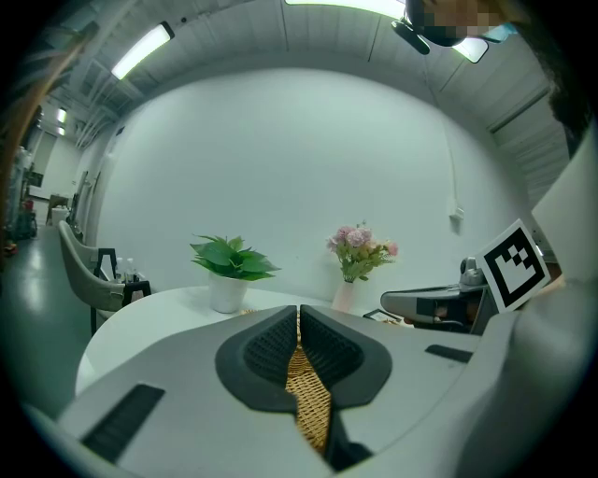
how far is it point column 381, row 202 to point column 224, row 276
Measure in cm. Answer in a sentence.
The distance separating point column 381, row 202 and point column 224, row 276 is roughly 65.6 cm.

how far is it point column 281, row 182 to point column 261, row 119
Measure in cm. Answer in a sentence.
The distance separating point column 281, row 182 and point column 261, row 119 is roughly 44.2 cm.

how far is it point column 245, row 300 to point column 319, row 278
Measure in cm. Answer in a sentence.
The distance separating point column 245, row 300 and point column 319, row 278 is roughly 31.0 cm.

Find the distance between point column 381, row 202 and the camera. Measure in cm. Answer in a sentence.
The camera is separated from point column 381, row 202 by 57.4 cm.

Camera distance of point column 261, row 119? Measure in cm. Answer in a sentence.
From the lens, point column 261, row 119 is about 63.8 cm away.

